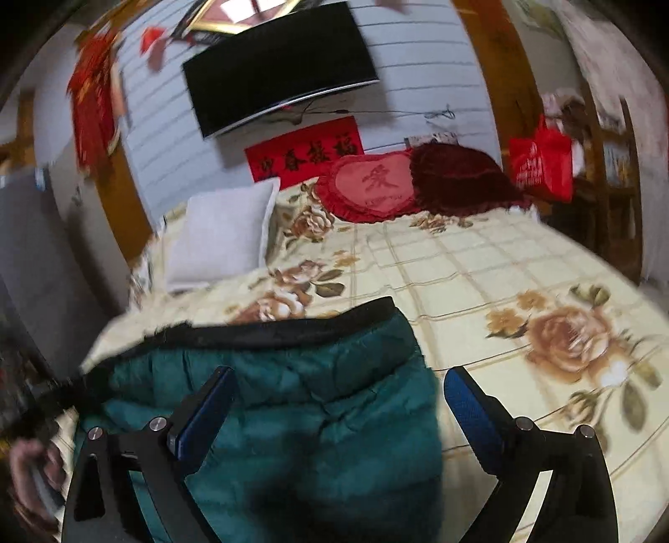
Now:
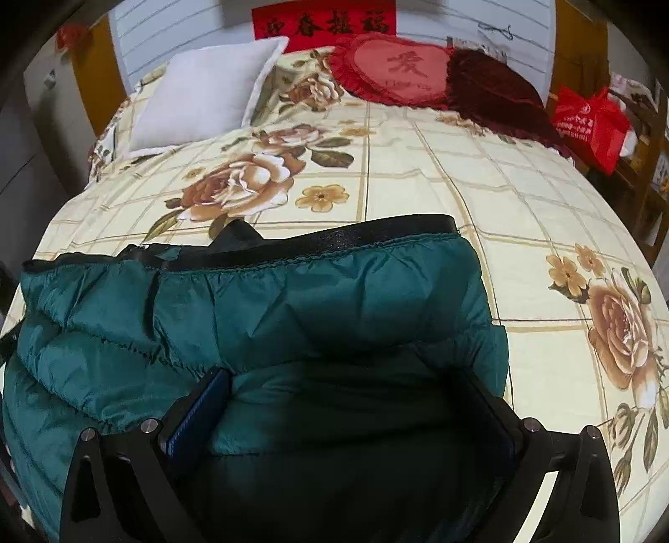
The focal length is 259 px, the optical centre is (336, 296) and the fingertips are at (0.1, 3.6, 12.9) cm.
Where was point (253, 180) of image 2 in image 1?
[278, 314]
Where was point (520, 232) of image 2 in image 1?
[465, 306]
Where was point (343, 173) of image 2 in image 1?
[337, 300]
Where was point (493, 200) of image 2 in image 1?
[444, 288]
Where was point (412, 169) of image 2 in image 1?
[383, 285]
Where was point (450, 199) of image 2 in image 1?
[411, 301]
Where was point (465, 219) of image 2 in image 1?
[419, 313]
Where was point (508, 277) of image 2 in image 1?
[452, 341]
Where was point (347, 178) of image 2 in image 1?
[341, 304]
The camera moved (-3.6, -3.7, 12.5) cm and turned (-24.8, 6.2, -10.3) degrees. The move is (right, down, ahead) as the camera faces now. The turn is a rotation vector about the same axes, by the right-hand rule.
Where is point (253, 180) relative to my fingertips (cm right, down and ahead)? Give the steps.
Match in image 1: (278, 314)
Lens distortion: too large to triangulate
Depth: about 29.3 cm
Right of the camera: about -10.6 cm
Down from the camera: about -14.8 cm
Offset = (right, down, depth) - fingertips = (-10.6, -14.8, 29.3) - (0.1, 3.6, 12.9) = (-10.7, -18.4, 16.4) cm
Is that point where the fingertips would close? no
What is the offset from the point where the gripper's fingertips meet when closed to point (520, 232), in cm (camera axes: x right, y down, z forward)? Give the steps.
Match in image 1: (465, 306)
Lens distortion: too large to triangulate
Depth: about 21.1 cm
Right of the camera: about 19.0 cm
Down from the camera: about -6.6 cm
Offset = (right, down, depth) - fingertips = (19.0, -6.6, 21.1) - (0.1, 3.6, 12.9) = (18.9, -10.2, 8.2) cm
Is that point where the fingertips would close? no
